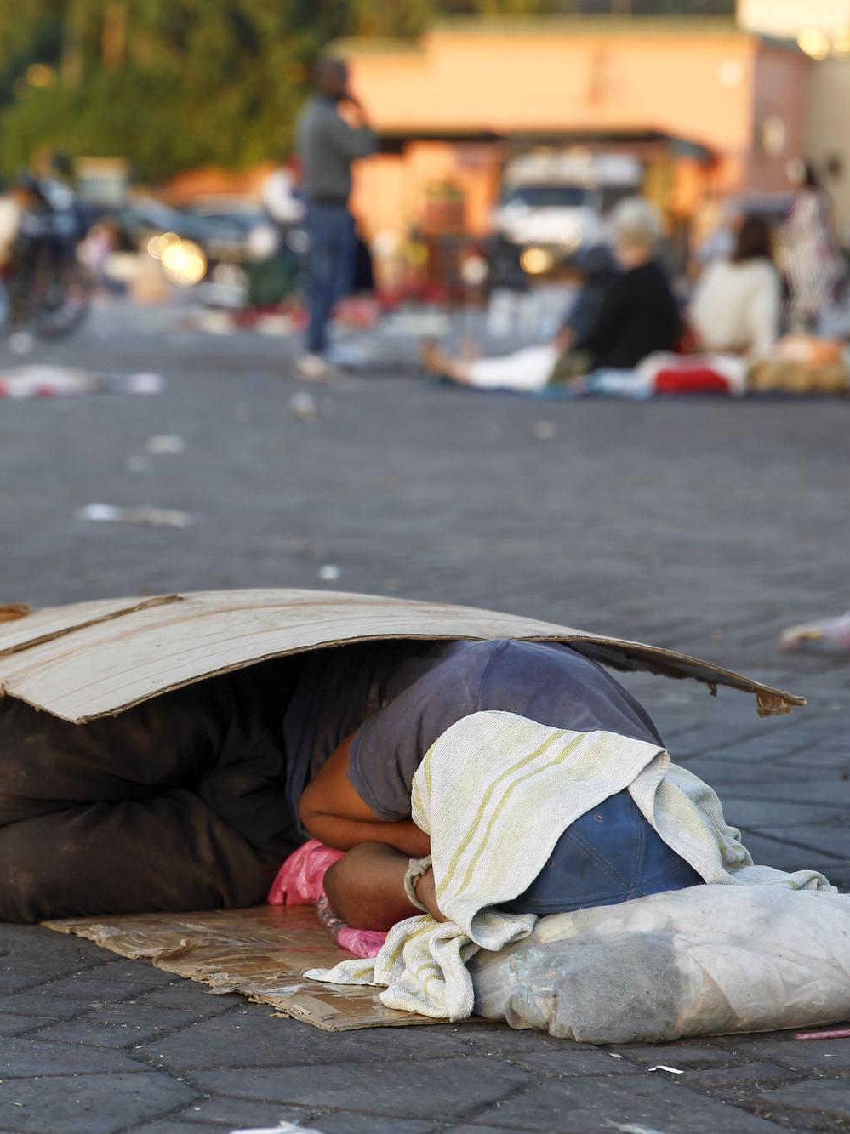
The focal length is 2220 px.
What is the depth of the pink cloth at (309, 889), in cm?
344.3
